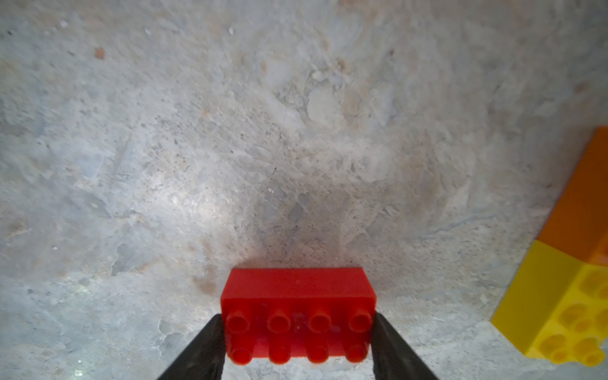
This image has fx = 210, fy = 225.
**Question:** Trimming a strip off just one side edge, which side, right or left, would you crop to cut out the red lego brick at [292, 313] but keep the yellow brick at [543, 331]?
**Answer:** left

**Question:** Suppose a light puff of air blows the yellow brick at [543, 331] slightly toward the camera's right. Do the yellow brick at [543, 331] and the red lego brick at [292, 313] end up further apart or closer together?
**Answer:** further apart

